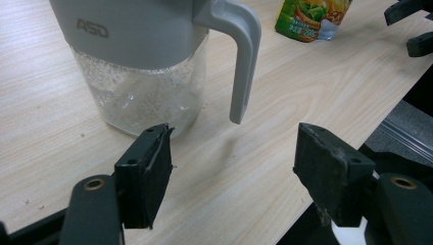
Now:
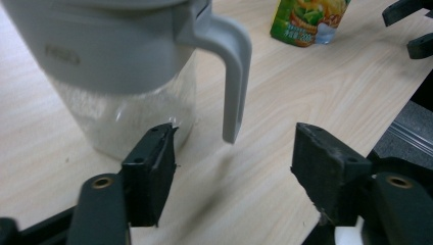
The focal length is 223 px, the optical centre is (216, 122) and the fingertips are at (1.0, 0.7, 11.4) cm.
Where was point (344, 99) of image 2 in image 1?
[344, 91]
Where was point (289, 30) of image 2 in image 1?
[293, 25]
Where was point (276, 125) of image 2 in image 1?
[278, 111]
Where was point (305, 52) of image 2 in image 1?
[308, 47]
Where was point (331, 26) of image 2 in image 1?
[334, 22]
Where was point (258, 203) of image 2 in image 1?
[261, 180]
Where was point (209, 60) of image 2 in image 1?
[218, 50]
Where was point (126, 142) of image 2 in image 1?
[140, 118]
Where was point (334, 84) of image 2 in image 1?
[335, 77]
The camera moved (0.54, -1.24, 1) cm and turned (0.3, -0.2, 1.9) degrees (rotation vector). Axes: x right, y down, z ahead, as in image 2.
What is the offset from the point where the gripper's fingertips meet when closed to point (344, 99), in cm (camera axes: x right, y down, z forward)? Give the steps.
In image 1: (344, 91)
Lens distortion: small
Corrected for the turn = (344, 91) rotated by (-0.3, 0.2, -1.9) degrees = (344, 88)
Shift in y = 88 − 99 = -11 px
Pixels from centre = 88 − 122 = -34 px
Depth = (focal length × move down − pixels from centre × move ahead) ÷ shift = (223 × (-1.24) − (-34) × 1) ÷ (-11) = (-276.52 − (-34)) ÷ (-11) = -242.52 ÷ (-11) = 22.0 cm
Right of the camera = (x − centre x) × depth ÷ focal length = (344 − 216) × 22.0 ÷ 223 = 12.6 cm
Down from the camera = (y − centre y) × depth ÷ focal length = (99 − 122) × 22.0 ÷ 223 = -2.3 cm
Offset = (right, down, depth) − fingertips = (12.6, -2.3, 22.0) − (1.0, 0.7, 11.4) = (11.6, -3.0, 10.6) cm
Would the fingertips close on that exact spot? no
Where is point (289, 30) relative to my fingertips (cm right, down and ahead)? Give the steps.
In image 1: (293, 25)
Lens distortion: small
Corrected for the turn = (293, 25) rotated by (-0.3, 0.2, -1.9) degrees = (290, 24)
Shift in y = 24 − 30 = -6 px, too small to triangulate
Depth by eye ≈ 26.3 cm
Right of the camera ≈ 8.7 cm
Down from the camera ≈ -11.0 cm
Offset = (right, down, depth) − fingertips = (8.7, -11.0, 26.3) − (1.0, 0.7, 11.4) = (7.7, -11.7, 14.9) cm
Would the fingertips close on that exact spot? no
